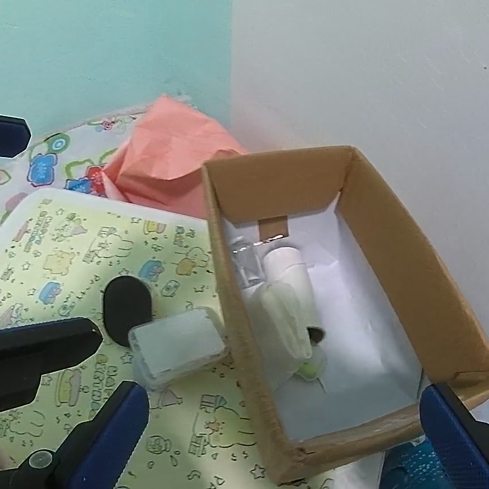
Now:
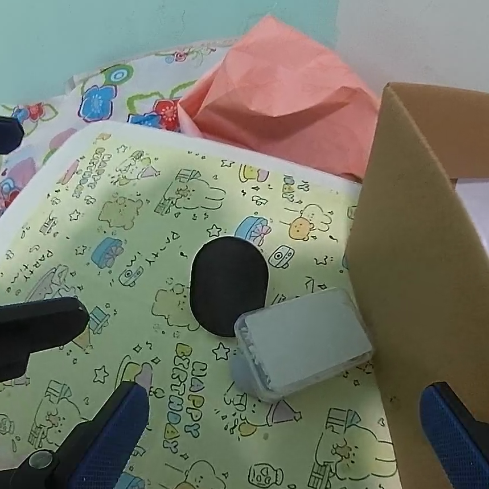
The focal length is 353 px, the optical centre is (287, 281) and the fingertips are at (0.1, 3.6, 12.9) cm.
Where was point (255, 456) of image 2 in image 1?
[150, 431]
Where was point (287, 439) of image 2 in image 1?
[172, 417]
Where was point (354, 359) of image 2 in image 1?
[211, 356]
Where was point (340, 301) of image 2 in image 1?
[203, 316]
